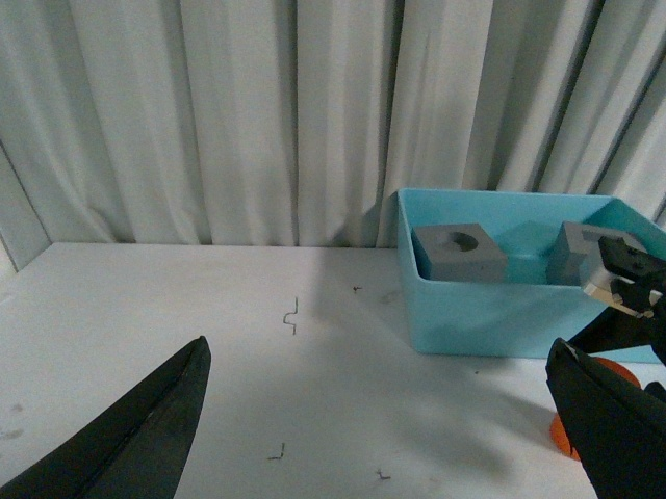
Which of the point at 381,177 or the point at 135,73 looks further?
the point at 381,177

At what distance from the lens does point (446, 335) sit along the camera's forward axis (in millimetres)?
441

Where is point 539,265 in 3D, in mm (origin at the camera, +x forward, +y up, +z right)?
(620, -15, 310)

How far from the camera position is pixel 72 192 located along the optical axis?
59.1 cm

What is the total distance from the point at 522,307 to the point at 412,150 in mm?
256

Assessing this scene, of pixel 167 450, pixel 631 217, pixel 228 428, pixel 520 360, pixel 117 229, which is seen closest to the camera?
pixel 167 450

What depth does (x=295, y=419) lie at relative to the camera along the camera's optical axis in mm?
389

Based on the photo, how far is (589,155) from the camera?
1.856 feet

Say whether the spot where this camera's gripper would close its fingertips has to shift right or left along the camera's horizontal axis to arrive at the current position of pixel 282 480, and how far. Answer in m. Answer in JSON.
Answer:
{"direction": "left", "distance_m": 0.050}

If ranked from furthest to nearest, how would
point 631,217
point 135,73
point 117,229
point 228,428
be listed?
point 117,229, point 631,217, point 135,73, point 228,428

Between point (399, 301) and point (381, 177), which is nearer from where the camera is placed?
point (399, 301)

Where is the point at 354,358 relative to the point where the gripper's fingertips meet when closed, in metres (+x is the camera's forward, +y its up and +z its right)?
(0.355, -0.092, 0.015)

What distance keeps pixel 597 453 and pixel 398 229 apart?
1.697 ft

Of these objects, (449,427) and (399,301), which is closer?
(449,427)

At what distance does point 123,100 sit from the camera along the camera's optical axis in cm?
51.0

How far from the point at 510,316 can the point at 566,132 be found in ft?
0.974

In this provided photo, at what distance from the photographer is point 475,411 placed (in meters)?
0.399

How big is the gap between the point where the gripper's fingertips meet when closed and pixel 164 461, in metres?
0.050

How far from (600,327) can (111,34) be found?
0.569 meters

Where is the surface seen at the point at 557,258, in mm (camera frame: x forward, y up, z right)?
(540, -4, 293)

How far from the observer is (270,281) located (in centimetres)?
57.6

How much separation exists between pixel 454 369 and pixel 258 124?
37.9 cm

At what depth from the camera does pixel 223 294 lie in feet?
1.804

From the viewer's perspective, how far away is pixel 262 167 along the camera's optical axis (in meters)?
0.570

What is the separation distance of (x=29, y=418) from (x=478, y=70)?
607mm

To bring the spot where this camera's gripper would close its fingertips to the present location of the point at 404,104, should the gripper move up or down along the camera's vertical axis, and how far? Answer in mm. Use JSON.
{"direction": "up", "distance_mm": 209}

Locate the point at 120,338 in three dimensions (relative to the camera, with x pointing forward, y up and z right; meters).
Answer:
(0.480, -0.096, -0.247)
